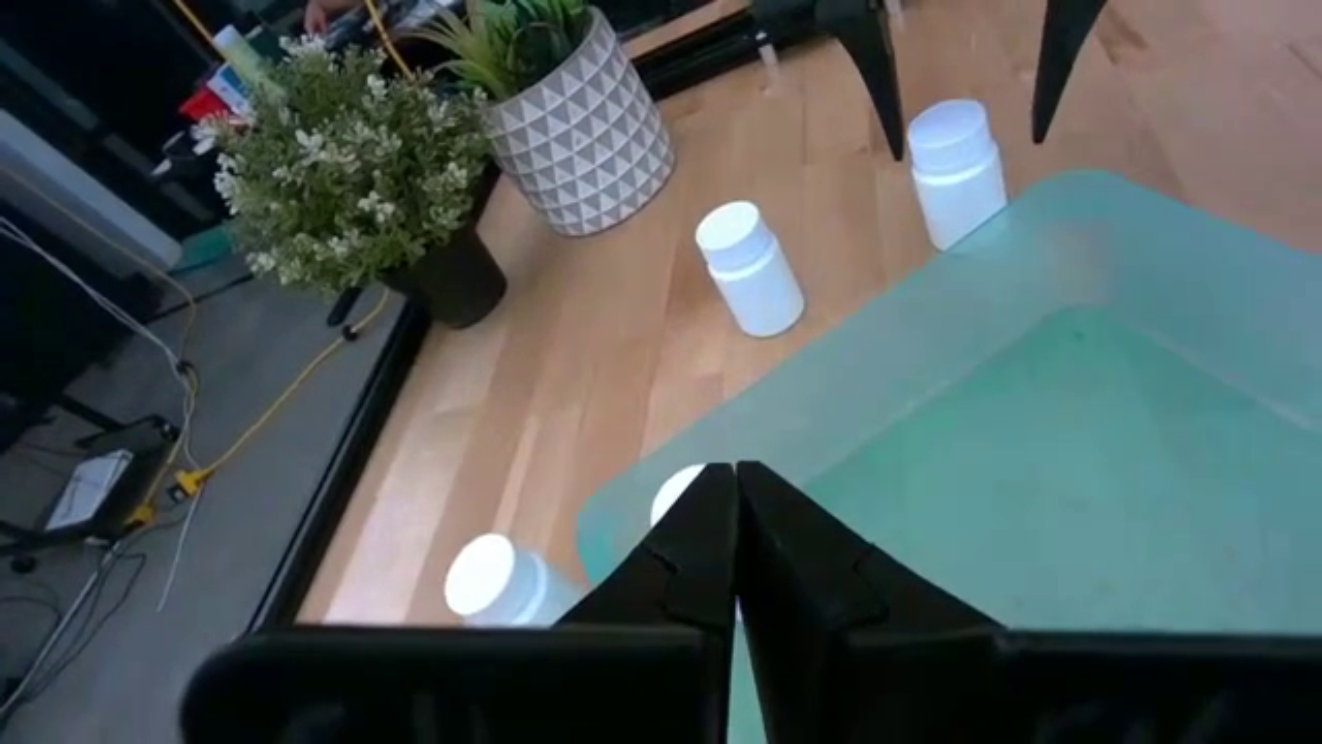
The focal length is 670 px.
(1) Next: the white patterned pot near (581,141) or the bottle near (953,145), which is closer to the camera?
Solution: The bottle.
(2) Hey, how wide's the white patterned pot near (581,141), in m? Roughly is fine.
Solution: Something like 0.12 meters.
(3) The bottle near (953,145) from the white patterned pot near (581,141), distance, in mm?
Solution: Close to 267 millimeters.
